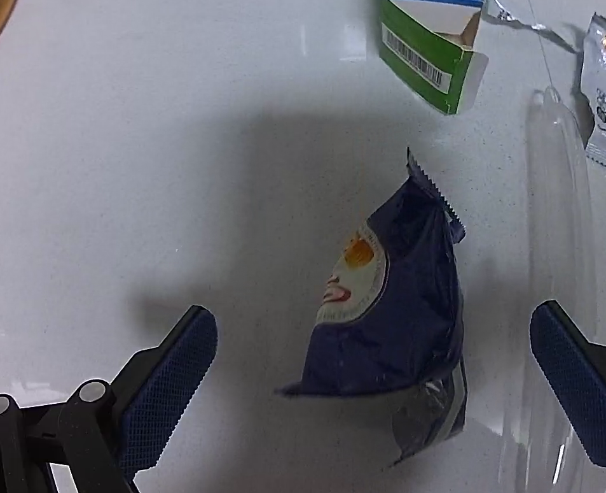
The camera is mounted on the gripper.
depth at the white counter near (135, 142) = 17.9 centimetres.
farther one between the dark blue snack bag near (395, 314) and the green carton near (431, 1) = The green carton.
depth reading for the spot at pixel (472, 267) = 15.2 centimetres.
